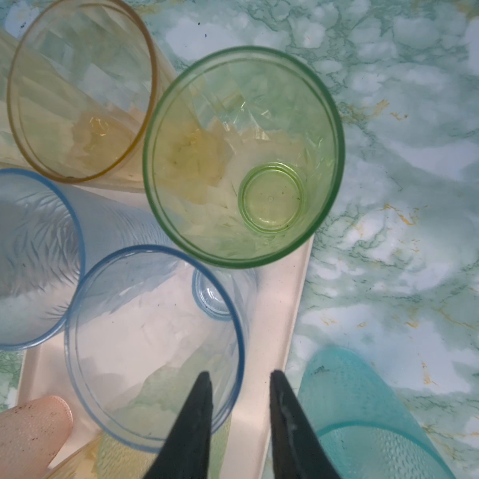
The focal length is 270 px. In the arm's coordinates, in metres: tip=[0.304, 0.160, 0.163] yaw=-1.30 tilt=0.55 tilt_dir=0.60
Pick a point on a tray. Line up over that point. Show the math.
Tray: pixel (283, 275)
Where the gripper would land: (240, 371)
Gap right in the image ~ 0.015 m
Gap up in the image ~ 0.024 m
Image right, in the arm's axes = (cos(yaw), sin(yaw)) = (cos(-1.30), sin(-1.30)) = (0.267, -0.964)
Image up, in the arm's axes = (-sin(yaw), cos(yaw)) = (0.964, 0.267)
Move = gap right * image right + gap up * image up = 0.015 * (0.267, -0.964) + 0.024 * (0.964, 0.267) = (0.027, -0.008) m
Goal = tip + move = (0.304, 0.160) + (0.027, -0.008) = (0.331, 0.152) m
Distance to move = sqrt(0.027**2 + (-0.008)**2) = 0.028 m
Already lined up (within 0.02 m)? 0.028 >= 0.02, so no
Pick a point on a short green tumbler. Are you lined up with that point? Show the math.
Short green tumbler: pixel (256, 187)
Where the gripper would land: (240, 371)
Gap right in the image ~ -0.009 m, ignoring height (the point only appears right of the landing spot because of the viewpoint)
Gap up in the image ~ 0.099 m
Image right, in the arm's axes = (cos(yaw), sin(yaw)) = (cos(-1.30), sin(-1.30)) = (0.267, -0.964)
Image up, in the arm's axes = (-sin(yaw), cos(yaw)) = (0.964, 0.267)
Move = gap right * image right + gap up * image up = -0.009 * (0.267, -0.964) + 0.099 * (0.964, 0.267) = (0.093, 0.035) m
Goal = tip + move = (0.304, 0.160) + (0.093, 0.035) = (0.397, 0.195) m
Distance to move = sqrt(0.093**2 + 0.035**2) = 0.099 m
Lined up (within 0.02 m)? 0.099 >= 0.02, so no
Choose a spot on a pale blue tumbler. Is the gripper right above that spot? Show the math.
Pale blue tumbler: pixel (373, 440)
Where the gripper would land: (240, 371)
Gap right in the image ~ 0.057 m
Gap up in the image ~ -0.035 m
Image right, in the arm's axes = (cos(yaw), sin(yaw)) = (cos(-1.30), sin(-1.30)) = (0.267, -0.964)
Image up, in the arm's axes = (-sin(yaw), cos(yaw)) = (0.964, 0.267)
Move = gap right * image right + gap up * image up = 0.057 * (0.267, -0.964) + (-0.035) * (0.964, 0.267) = (-0.019, -0.064) m
Goal = tip + move = (0.304, 0.160) + (-0.019, -0.064) = (0.285, 0.096) m
Distance to move = sqrt((-0.019)**2 + (-0.064)**2) = 0.067 m
Lined up (within 0.02 m)? 0.067 >= 0.02, so no
